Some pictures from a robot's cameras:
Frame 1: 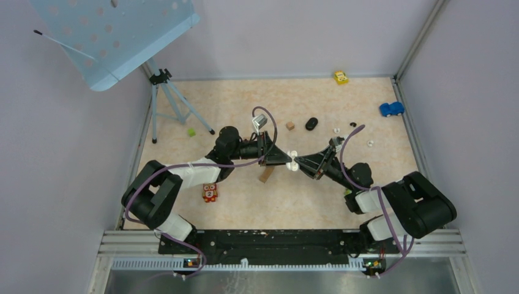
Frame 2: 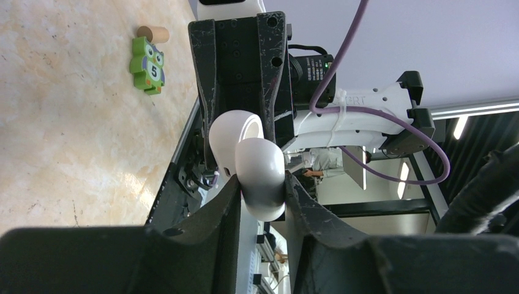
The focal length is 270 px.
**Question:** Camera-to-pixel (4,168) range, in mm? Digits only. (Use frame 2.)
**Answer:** 200

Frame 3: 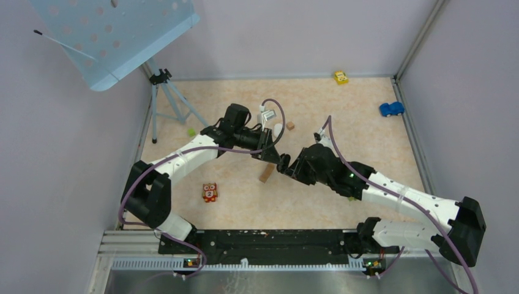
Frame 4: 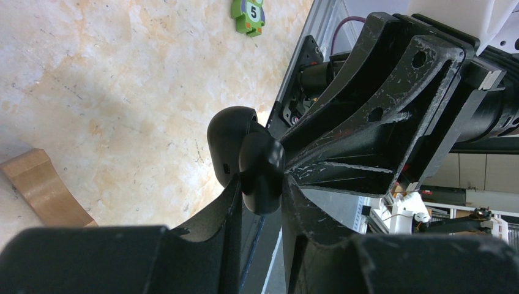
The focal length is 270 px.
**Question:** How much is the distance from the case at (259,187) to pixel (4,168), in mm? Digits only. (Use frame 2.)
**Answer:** 211

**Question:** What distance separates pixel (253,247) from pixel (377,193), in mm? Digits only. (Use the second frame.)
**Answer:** 4131

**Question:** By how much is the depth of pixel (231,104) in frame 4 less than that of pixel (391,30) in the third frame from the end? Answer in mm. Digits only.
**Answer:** 252

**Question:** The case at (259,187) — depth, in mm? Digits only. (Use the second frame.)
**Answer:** 123

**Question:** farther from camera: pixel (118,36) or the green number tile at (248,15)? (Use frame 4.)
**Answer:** green number tile at (248,15)

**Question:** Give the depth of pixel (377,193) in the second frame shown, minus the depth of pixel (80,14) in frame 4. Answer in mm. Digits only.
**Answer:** 4195

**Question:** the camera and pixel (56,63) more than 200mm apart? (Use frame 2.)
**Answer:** yep

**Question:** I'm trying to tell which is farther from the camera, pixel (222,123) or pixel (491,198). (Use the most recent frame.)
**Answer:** pixel (491,198)

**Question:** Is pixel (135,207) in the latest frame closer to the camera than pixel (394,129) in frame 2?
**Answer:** yep

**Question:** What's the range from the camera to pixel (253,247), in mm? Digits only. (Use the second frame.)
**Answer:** 810

